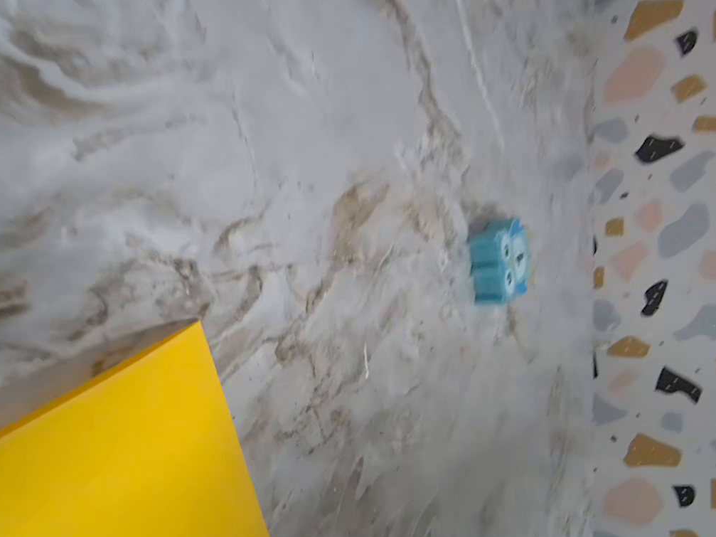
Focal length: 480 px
depth of the surface at (41,38) Answer: 0.132 m
which one closer to camera, the surface at (40,297) or the surface at (668,114)? Answer: the surface at (40,297)
Work out how far the surface at (30,452) is from the camera's viewpoint. Answer: 0.107 m
What distance separates the surface at (139,133) from the camera? Answer: 0.158 m
Of the surface at (529,314) and the surface at (145,486), which is a longer way from the camera? Answer: the surface at (529,314)
